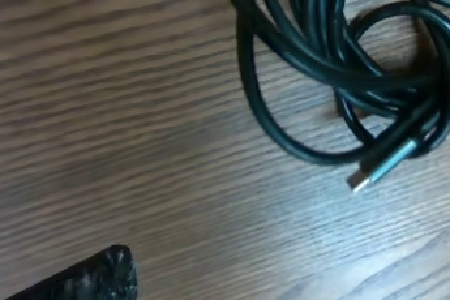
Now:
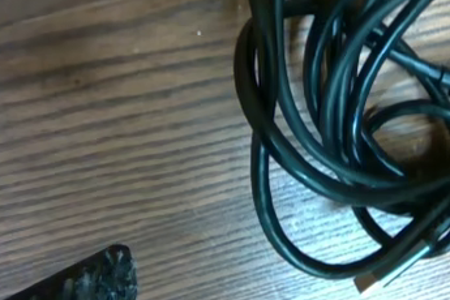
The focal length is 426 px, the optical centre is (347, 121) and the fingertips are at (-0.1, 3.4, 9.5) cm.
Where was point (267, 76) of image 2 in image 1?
out of view
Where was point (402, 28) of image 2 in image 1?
out of view
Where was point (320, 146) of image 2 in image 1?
[304, 41]
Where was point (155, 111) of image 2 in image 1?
[152, 24]
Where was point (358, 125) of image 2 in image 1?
[339, 23]
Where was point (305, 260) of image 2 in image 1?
[297, 146]
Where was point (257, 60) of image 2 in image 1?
out of view
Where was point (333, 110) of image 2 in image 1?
[314, 5]
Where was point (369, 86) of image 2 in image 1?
out of view
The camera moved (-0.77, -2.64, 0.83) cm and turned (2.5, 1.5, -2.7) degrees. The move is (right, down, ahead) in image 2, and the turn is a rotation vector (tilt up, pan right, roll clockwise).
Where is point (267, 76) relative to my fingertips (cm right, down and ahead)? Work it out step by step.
Match in image 1: out of view, so can't triangulate
Depth ~ 10.2 cm
Right of the camera = (x - centre x) * depth / focal length = (267 - 347) * 10.2 / 426 = -1.9 cm
Down from the camera = (y - centre y) * depth / focal length = (76 - 121) * 10.2 / 426 = -1.1 cm
From the fingertips = (right, down, depth) - fingertips = (-1.9, -1.1, 10.2) - (-0.1, 3.4, 9.5) = (-1.8, -4.5, 0.7) cm
Between the fingers? no
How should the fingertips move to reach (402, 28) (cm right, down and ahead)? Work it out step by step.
Match in image 1: out of view, so can't triangulate
Depth ~ 11.9 cm
Right of the camera = (x - centre x) * depth / focal length = (402 - 347) * 11.9 / 426 = 1.5 cm
Down from the camera = (y - centre y) * depth / focal length = (28 - 121) * 11.9 / 426 = -2.6 cm
From the fingertips = (right, down, depth) - fingertips = (1.5, -2.6, 11.9) - (-0.1, 3.4, 9.5) = (1.6, -6.0, 2.4) cm
Between the fingers? no
